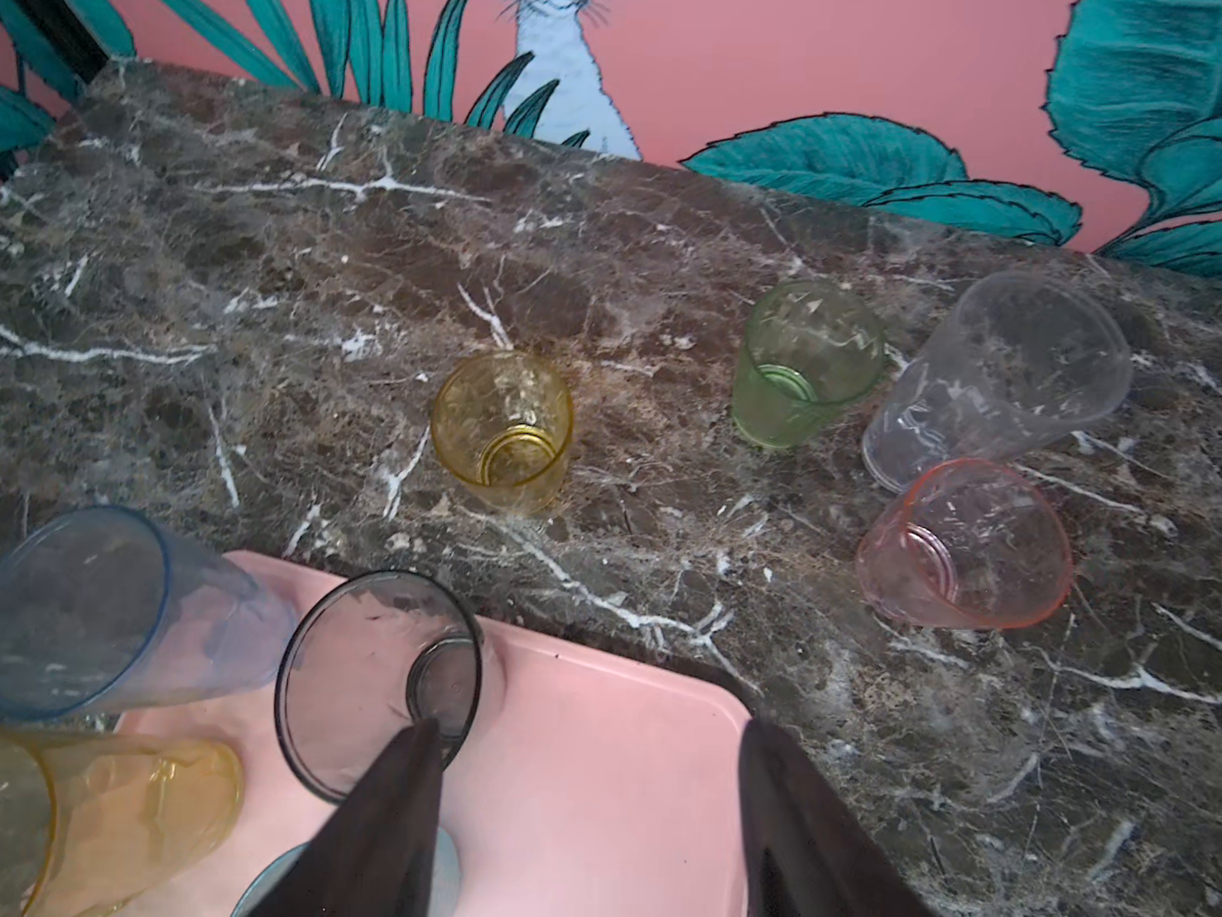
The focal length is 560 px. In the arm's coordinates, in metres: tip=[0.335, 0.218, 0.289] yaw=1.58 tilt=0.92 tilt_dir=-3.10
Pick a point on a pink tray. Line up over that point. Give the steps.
Pink tray: pixel (589, 818)
Going straight down, the gripper lands at: (596, 739)
Gap right in the picture ≈ -0.004 m
Gap up in the picture ≈ -0.039 m
Picture right, in the arm's axes = (cos(yaw), sin(yaw)) = (cos(1.58), sin(1.58)) = (-0.009, 1.000)
Picture up, in the arm's axes = (-sin(yaw), cos(yaw)) = (-1.000, -0.009)
Move = gap right * picture right + gap up * picture up = -0.004 * (-0.009, 1.000) + (-0.039) * (-1.000, -0.009) = (0.039, -0.004) m
New position = tip + move = (0.335, 0.218) + (0.039, -0.004) = (0.374, 0.214) m
Distance to move = sqrt(0.039^2 + (-0.004)^2) = 0.039 m
Already lined up (within 0.02 m)? 0.039 >= 0.02, so no
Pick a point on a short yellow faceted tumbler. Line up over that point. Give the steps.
Short yellow faceted tumbler: pixel (16, 822)
Going straight down, the gripper lands at: (596, 739)
Gap right in the picture ≈ -0.216 m
Gap up in the picture ≈ -0.024 m
Picture right, in the arm's axes = (cos(yaw), sin(yaw)) = (cos(1.58), sin(1.58)) = (-0.009, 1.000)
Picture up, in the arm's axes = (-sin(yaw), cos(yaw)) = (-1.000, -0.009)
Move = gap right * picture right + gap up * picture up = -0.216 * (-0.009, 1.000) + (-0.024) * (-1.000, -0.009) = (0.026, -0.216) m
New position = tip + move = (0.335, 0.218) + (0.026, -0.216) = (0.361, 0.002) m
Distance to move = sqrt(0.026^2 + (-0.216)^2) = 0.218 m
Already lined up (within 0.02 m)? 0.218 >= 0.02, so no
